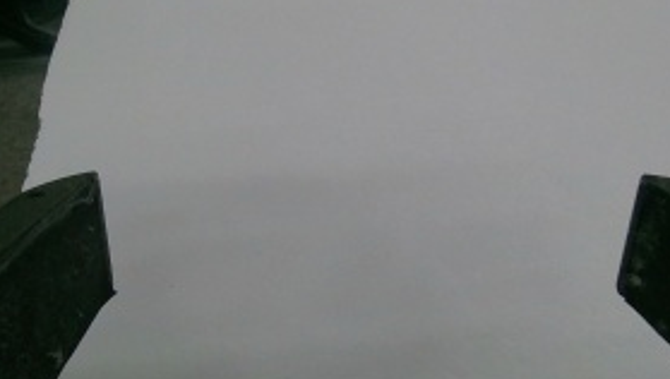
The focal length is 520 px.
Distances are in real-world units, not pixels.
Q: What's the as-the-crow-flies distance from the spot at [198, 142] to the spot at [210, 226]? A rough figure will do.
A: 42 millimetres
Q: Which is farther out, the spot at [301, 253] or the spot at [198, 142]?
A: The spot at [198, 142]
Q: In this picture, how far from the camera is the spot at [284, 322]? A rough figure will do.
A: 157 millimetres
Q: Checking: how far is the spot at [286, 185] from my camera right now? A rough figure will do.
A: 192 millimetres
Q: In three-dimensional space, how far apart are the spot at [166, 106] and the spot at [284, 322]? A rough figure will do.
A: 111 millimetres
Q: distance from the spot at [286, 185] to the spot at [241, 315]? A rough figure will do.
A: 53 millimetres
